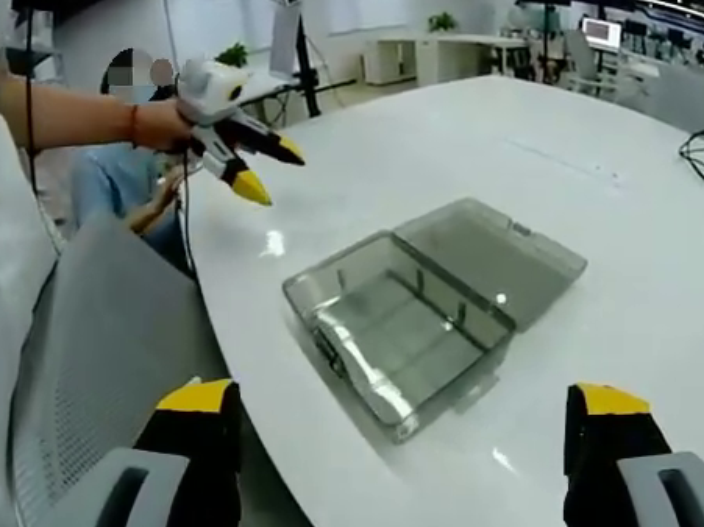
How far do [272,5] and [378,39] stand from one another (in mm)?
1713

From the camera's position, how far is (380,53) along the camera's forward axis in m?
4.049

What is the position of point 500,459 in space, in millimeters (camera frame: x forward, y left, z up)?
(178, -93, -135)

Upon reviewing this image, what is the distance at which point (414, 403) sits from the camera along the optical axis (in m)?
0.224

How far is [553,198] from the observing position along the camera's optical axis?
38.2 centimetres

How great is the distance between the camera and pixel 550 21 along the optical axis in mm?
2326

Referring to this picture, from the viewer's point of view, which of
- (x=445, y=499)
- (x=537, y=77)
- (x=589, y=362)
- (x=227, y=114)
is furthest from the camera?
(x=537, y=77)

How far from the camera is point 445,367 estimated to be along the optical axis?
24.2 centimetres

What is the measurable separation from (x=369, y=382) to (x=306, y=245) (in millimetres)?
202

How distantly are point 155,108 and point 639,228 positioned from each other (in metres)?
0.634

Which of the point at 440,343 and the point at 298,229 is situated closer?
the point at 440,343

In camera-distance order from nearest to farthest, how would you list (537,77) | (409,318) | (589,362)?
(589,362), (409,318), (537,77)

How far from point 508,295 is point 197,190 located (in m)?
0.593

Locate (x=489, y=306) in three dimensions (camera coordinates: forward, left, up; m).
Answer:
(0.227, -0.100, -0.033)

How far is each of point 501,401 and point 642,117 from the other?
0.998 metres

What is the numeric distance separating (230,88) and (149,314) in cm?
25.7

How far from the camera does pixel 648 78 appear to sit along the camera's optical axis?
1328mm

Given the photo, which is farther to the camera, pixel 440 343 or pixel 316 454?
pixel 440 343

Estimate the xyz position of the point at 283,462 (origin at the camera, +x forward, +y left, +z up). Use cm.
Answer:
(20.6, 5.5, -14.4)

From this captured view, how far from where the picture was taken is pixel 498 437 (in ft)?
0.623

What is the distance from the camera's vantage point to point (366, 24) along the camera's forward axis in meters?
4.171

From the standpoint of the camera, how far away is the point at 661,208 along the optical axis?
32.0cm

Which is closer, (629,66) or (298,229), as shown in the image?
(298,229)
